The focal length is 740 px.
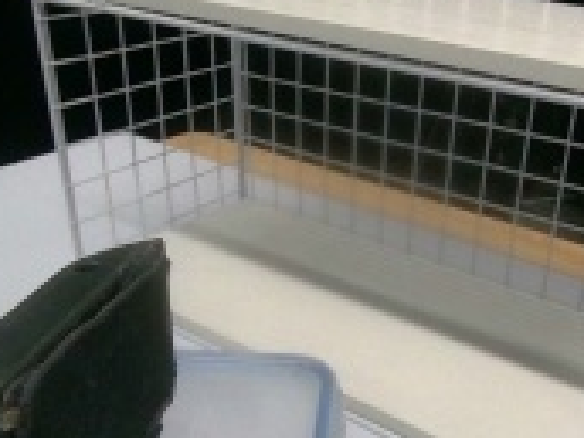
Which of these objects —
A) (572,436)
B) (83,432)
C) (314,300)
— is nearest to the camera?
(83,432)

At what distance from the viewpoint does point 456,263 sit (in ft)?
1.678

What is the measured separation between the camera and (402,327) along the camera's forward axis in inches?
17.04

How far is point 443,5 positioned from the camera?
376 mm

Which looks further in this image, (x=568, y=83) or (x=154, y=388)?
(x=568, y=83)

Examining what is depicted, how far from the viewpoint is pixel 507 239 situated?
1.802 feet

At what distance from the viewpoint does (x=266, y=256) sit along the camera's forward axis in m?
0.521

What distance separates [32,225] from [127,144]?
20.0 cm

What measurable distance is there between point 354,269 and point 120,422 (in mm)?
423

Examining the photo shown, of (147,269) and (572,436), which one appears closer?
(147,269)

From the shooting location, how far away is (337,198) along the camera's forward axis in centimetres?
62.6

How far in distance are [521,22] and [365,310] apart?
0.198 m

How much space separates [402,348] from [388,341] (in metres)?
0.011

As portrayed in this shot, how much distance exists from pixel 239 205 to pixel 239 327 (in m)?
0.180

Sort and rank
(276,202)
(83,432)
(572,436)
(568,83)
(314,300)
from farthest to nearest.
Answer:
(276,202) > (314,300) > (572,436) > (568,83) > (83,432)

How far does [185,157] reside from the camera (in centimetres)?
73.9

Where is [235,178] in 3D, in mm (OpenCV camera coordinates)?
(-48, -37, 689)

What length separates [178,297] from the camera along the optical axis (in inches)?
18.62

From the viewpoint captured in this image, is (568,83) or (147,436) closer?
(147,436)

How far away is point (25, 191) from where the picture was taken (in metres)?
0.661

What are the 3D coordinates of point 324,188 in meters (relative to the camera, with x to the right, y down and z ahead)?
(0.030, -0.026, 0.644)

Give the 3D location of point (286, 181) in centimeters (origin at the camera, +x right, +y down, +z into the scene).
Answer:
(-0.2, -3.3, 66.4)

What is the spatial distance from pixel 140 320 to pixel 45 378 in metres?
0.019
